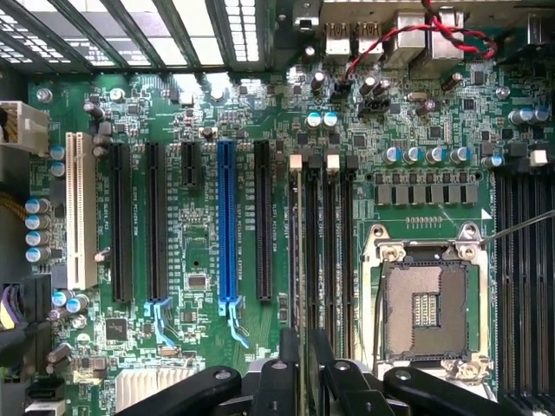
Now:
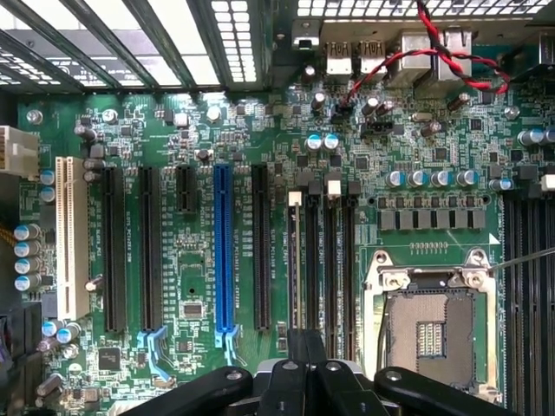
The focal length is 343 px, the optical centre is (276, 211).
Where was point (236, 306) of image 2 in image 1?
[239, 278]
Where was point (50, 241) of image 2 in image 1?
[60, 215]
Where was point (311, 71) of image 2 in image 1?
[311, 51]
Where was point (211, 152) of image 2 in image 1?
[214, 129]
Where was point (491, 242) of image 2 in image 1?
[483, 217]
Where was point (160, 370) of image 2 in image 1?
[167, 338]
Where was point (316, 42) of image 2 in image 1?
[315, 23]
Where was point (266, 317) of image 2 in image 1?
[268, 288]
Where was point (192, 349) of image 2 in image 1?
[197, 320]
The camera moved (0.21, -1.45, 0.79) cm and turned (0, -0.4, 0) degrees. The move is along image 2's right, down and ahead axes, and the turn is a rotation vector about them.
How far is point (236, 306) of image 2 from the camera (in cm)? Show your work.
In image 1: (239, 278)
Lens distortion: small
Corrected for the turn = (239, 278) rotated by (0, 0.4, 0) degrees = (241, 278)
Parallax in y = 278 - 306 = -28 px
Pixels from centre = 278 - 211 = 67 px
Depth = (focal length * move down - pixels from centre * move ahead) / parallax = (343 * (-1.45) - 67 * 0.79) / (-28) = (-497.35 - 52.93) / (-28) = -550.28 / (-28) = 19.7 cm
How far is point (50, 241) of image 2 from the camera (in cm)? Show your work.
In image 1: (60, 215)
Lens distortion: small
Corrected for the turn = (60, 215) rotated by (0, 0.4, 0) degrees = (63, 215)
Parallax in y = 215 - 241 = -26 px
Pixels from centre = 215 - 211 = 4 px
Depth = (focal length * move down - pixels from centre * move ahead) / parallax = (343 * (-1.45) - 4 * 0.79) / (-26) = (-497.35 - 3.16) / (-26) = -500.51 / (-26) = 19.3 cm
